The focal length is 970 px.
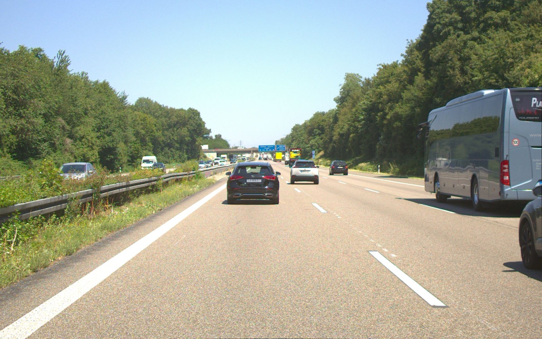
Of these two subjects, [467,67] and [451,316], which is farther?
[467,67]

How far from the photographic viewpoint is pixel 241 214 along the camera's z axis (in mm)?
26385

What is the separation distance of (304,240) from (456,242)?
2810 mm

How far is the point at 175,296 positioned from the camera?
10701 millimetres

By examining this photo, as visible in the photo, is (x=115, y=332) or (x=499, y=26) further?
(x=499, y=26)

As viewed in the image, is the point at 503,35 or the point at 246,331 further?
the point at 503,35

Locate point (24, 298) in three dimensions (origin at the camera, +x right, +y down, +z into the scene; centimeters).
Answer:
(-267, 144, 1057)

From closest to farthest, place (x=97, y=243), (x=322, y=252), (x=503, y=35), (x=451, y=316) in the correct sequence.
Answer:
(x=451, y=316), (x=322, y=252), (x=97, y=243), (x=503, y=35)

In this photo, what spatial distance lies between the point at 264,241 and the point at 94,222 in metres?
5.48

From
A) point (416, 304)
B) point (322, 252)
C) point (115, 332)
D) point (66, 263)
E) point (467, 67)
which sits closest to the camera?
point (115, 332)

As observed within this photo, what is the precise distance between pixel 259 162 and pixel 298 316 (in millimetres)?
22035

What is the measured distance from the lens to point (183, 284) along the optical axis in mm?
11859

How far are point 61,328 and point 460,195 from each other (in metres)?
25.5

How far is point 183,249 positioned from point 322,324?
756 cm

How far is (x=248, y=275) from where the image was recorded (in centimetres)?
1277

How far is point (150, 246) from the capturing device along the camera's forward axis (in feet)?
55.4

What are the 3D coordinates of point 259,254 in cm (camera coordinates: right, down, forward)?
(-16, 140, 1552)

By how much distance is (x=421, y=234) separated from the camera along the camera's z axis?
1977 cm

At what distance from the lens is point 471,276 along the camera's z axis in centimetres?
1277

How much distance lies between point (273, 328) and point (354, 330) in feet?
2.42

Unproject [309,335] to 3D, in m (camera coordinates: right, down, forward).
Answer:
(0.35, 1.45, 8.38)

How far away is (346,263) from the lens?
14205 mm

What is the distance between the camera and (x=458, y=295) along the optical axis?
1092 cm
